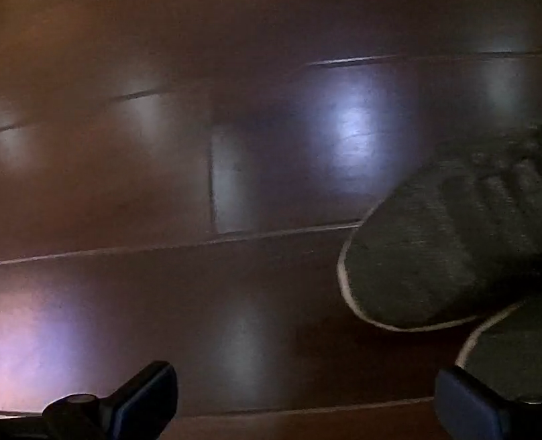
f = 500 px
Query: Under 52cm from the camera, the spot at (x=270, y=320)? Write 1 for yes and 0 for no.
Result: 1
Query: Measure how far the spot at (x=304, y=182) and the spot at (x=172, y=337) are from each other. Report lengths in centimeters.
Result: 13.1cm.
Query: I want to know how far the spot at (x=223, y=315) is from the camera. Report lengths in centimeters.
Result: 31.1cm.
Query: Could you work out the distance between the spot at (x=231, y=98) and the spot at (x=223, y=315), in centimeters?
Result: 14.6cm.
Query: Find the depth of the spot at (x=256, y=286). Report lengths in centimeters.
Result: 31.2cm.
Query: What's the 3D distance the spot at (x=270, y=320) to the spot at (x=256, y=286), in centimeters?
Result: 2.3cm.
Query: Does the spot at (x=231, y=98) lie beyond 62cm of the camera? Write 1 for yes and 0 for no.
Result: 0
